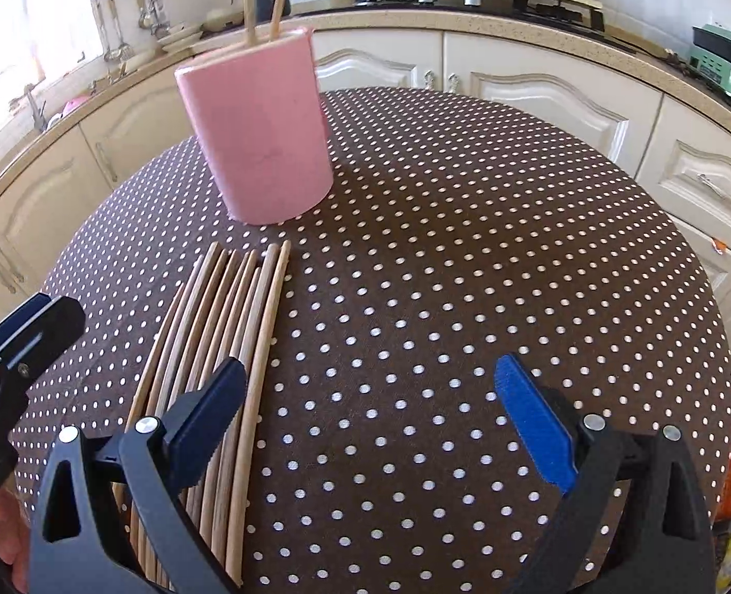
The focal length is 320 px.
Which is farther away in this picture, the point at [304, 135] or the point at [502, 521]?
I think the point at [304, 135].

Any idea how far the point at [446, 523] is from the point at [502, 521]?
~0.8in

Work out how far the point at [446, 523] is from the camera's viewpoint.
Estimated at 3.7in.

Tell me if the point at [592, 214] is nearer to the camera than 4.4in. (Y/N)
N

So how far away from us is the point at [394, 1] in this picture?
Maybe 21.1in.

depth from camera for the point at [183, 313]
Close to 6.3in.

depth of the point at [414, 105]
I'd say 11.6in.

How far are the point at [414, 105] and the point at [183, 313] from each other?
Close to 11.7in.

